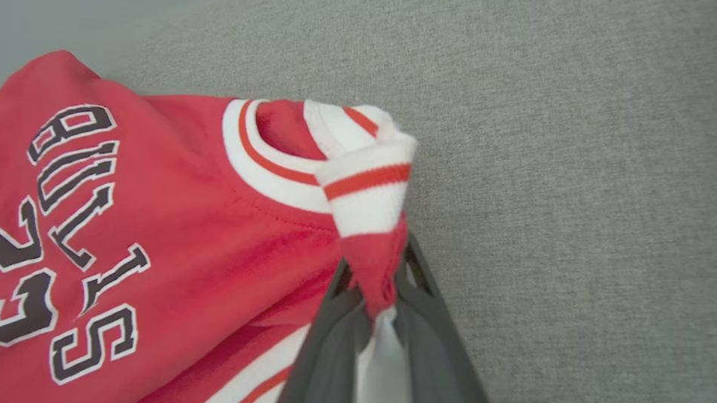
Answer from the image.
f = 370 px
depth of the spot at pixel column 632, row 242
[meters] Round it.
Roughly 0.13 m.
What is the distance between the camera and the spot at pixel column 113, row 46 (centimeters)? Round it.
Roughly 30 cm.
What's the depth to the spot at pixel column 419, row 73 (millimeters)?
Roughly 185 mm.
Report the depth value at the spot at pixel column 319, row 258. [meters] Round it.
Roughly 0.13 m.
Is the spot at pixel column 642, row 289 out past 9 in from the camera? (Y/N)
N.
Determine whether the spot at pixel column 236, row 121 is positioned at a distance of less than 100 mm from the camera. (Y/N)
N.
